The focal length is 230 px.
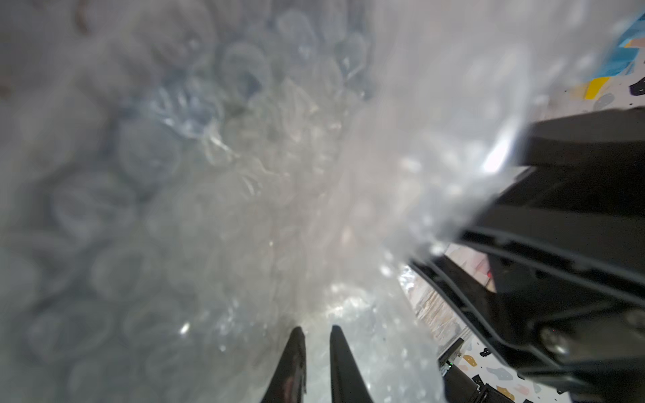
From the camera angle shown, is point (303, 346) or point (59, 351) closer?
point (59, 351)

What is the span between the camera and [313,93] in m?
0.068

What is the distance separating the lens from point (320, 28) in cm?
6.2

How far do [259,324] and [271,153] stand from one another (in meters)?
0.065

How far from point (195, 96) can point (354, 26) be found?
0.162 feet

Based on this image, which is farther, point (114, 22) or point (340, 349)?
point (340, 349)

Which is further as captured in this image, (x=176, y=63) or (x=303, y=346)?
(x=303, y=346)

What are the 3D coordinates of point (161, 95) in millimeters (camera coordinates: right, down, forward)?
(-35, -23, 50)

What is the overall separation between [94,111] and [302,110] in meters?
0.047

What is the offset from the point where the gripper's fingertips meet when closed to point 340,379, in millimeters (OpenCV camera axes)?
(6, -3, -30)

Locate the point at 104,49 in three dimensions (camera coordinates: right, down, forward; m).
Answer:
(-0.041, -0.028, 0.044)

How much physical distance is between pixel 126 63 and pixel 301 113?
4.1cm

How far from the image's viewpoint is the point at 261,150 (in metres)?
0.066

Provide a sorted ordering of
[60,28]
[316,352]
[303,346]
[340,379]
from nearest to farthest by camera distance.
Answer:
1. [60,28]
2. [340,379]
3. [303,346]
4. [316,352]

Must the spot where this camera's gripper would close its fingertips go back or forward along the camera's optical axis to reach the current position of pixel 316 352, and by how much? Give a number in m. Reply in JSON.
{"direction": "forward", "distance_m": 0.020}

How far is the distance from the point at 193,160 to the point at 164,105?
0.013 m

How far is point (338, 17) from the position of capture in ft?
0.210

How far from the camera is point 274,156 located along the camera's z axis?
69 millimetres

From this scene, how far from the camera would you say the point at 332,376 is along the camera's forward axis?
71mm

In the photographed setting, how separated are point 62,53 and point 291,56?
0.149 ft

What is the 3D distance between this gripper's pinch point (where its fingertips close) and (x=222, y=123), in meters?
0.083

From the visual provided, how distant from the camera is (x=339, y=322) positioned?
0.395ft

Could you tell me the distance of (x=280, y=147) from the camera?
0.226ft

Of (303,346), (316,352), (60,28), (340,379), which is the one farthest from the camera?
(316,352)

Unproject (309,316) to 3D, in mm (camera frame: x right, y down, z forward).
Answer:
(-4, 49, 107)

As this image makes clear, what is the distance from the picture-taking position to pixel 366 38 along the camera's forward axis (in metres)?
0.071
